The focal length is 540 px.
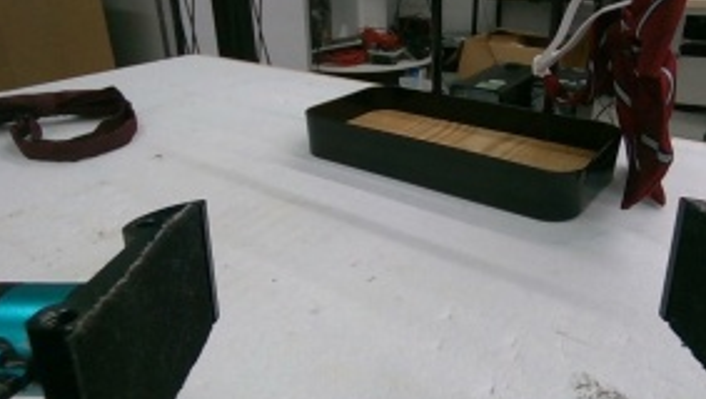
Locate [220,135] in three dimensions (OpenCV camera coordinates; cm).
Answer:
(-10.4, -5.0, 43.6)

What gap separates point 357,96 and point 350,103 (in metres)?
0.01

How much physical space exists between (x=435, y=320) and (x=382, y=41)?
2.85 m

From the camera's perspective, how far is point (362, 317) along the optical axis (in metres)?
0.23

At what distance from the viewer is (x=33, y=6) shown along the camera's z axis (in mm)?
1757

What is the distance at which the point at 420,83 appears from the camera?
109.54 inches

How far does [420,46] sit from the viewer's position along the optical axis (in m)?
3.15

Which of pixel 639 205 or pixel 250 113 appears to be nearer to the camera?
pixel 639 205

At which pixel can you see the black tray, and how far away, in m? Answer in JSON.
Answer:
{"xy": [452, 165], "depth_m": 0.314}

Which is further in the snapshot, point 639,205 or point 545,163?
point 545,163

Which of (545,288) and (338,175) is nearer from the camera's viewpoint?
(545,288)

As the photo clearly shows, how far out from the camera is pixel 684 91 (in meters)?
1.64

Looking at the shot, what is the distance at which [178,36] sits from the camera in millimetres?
1362

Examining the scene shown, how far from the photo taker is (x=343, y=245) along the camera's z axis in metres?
0.28

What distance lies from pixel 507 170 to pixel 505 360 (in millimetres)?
124

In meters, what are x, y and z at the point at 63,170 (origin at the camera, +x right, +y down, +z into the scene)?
(-0.198, -0.020, 0.383)

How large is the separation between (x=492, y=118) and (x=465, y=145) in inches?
1.59

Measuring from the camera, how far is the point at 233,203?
327mm
